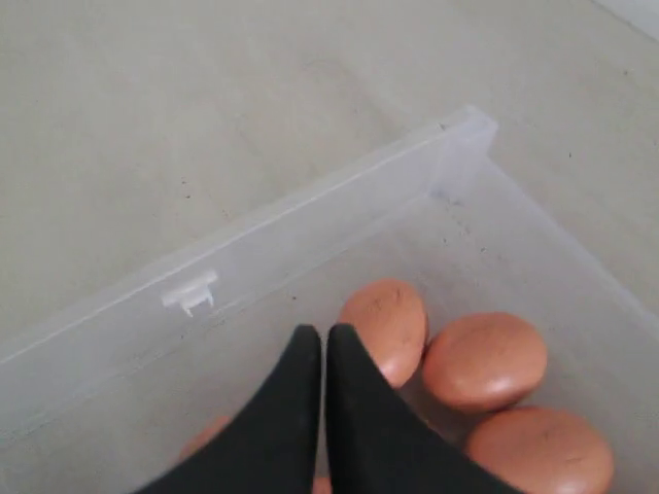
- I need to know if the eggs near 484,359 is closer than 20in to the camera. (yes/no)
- Yes
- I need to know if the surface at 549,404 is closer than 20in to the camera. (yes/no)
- Yes
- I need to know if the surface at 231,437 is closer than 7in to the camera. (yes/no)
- Yes
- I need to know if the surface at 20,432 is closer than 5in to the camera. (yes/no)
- No
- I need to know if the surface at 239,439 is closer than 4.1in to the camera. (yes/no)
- Yes
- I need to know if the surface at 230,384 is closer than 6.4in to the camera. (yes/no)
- No
